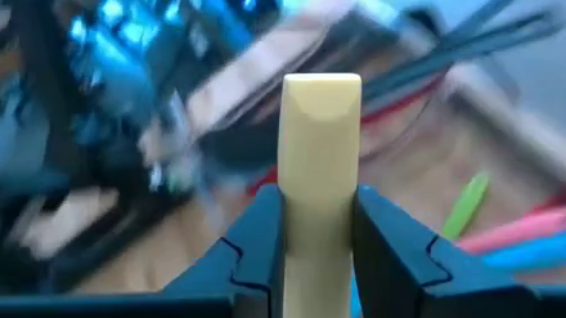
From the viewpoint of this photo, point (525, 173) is 37.1cm away.
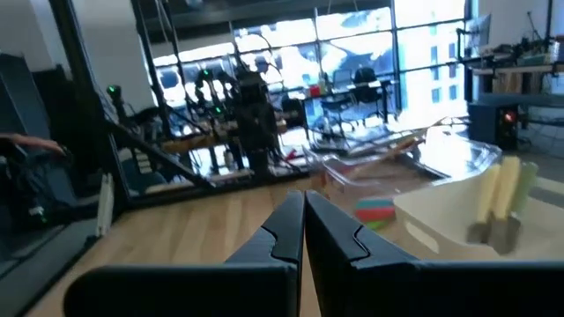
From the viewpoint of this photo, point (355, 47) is 447.7cm away.
